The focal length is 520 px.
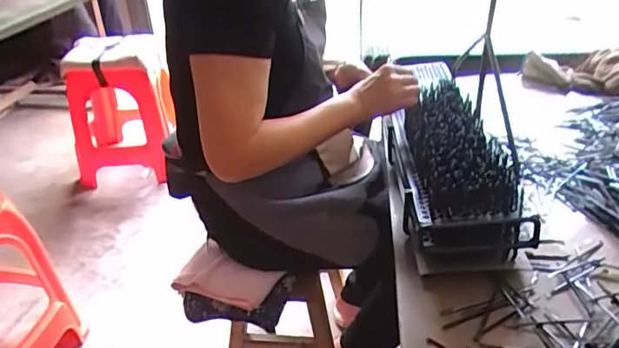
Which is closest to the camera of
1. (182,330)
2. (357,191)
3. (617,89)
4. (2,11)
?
(357,191)

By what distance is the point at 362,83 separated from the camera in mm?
857

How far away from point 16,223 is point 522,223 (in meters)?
1.119

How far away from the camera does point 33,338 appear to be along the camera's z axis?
3.953ft

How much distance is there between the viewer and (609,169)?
892 mm

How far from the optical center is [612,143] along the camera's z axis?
3.273 ft

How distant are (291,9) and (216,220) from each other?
1.352ft

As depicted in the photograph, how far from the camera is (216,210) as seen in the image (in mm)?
948

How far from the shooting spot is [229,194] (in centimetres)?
87.9

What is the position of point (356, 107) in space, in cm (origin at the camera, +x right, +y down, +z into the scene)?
(7.4, -10.5, 81.8)

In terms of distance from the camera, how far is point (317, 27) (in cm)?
93.6

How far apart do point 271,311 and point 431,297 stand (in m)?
0.374

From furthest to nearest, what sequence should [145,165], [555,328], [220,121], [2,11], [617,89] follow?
[145,165] > [2,11] > [617,89] > [220,121] > [555,328]

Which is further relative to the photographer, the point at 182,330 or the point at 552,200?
the point at 182,330

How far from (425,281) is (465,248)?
0.067 metres

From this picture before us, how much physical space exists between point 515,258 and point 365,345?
0.553 metres

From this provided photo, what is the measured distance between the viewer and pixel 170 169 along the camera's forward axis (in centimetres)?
101.5

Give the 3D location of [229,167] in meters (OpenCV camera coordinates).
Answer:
(-0.157, -0.013, 1.006)

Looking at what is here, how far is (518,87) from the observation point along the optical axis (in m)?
1.246

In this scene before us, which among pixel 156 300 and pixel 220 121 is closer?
pixel 220 121

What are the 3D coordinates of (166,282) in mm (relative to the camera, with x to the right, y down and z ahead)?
(-441, 334, 1595)

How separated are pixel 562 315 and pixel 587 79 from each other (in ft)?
2.696

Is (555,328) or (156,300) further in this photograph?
(156,300)
